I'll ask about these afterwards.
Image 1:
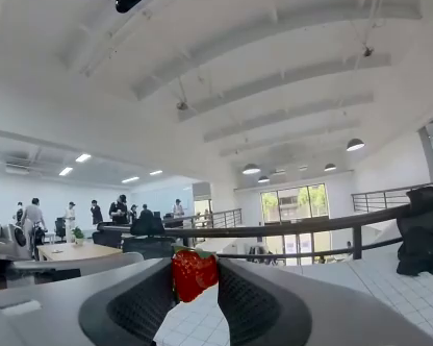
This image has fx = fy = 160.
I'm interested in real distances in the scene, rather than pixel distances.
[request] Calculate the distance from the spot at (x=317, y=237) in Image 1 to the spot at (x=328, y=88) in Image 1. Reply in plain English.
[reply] The distance of the spot at (x=317, y=237) in Image 1 from the spot at (x=328, y=88) in Image 1 is about 18.7 ft.
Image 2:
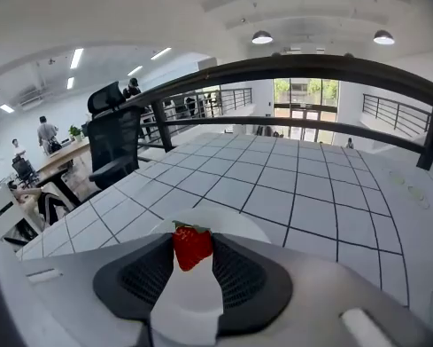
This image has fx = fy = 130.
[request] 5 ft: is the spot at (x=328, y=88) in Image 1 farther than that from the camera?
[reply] Yes.
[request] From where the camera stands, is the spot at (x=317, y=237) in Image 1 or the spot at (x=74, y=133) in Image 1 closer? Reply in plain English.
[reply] When the spot at (x=317, y=237) in Image 1 and the spot at (x=74, y=133) in Image 1 are compared by distance to the camera, the closer is the spot at (x=74, y=133) in Image 1.
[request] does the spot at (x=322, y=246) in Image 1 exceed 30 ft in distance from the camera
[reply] No.
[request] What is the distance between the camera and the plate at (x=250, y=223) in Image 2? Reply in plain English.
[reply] The range from the camera to the plate at (x=250, y=223) in Image 2 is 0.5 ft.
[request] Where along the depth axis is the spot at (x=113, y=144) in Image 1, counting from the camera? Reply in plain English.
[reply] From where the picture was taken, the spot at (x=113, y=144) in Image 1 is about 7.7 ft away.
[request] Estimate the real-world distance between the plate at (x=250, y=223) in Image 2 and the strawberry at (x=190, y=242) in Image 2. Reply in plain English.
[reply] Taking depth into account, the plate at (x=250, y=223) in Image 2 and the strawberry at (x=190, y=242) in Image 2 are 0.3 ft apart.
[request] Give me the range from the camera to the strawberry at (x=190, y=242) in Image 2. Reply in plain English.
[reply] The range from the camera to the strawberry at (x=190, y=242) in Image 2 is 0.3 ft.
